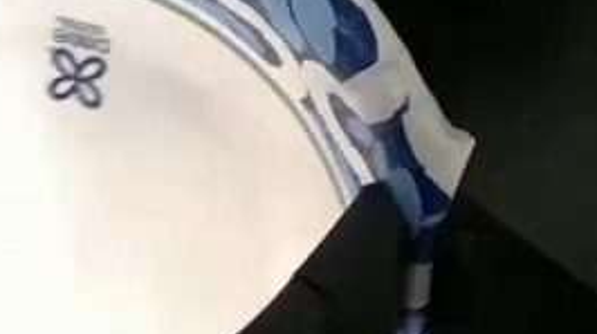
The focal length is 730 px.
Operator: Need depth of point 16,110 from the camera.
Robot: 14.9 centimetres, roughly.
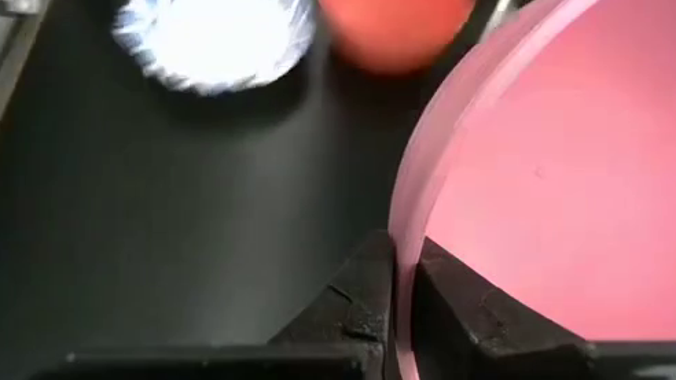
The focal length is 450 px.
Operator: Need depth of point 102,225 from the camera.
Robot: 37.8 centimetres, roughly.
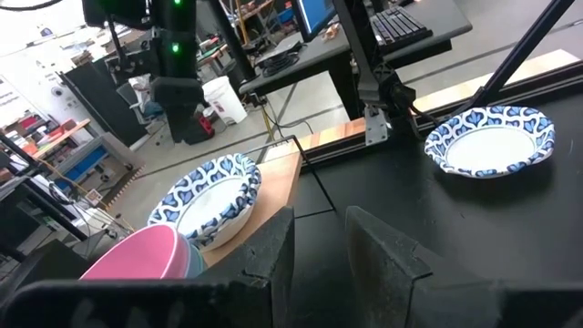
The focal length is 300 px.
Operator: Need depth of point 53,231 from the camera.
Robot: 356.7 centimetres, roughly.
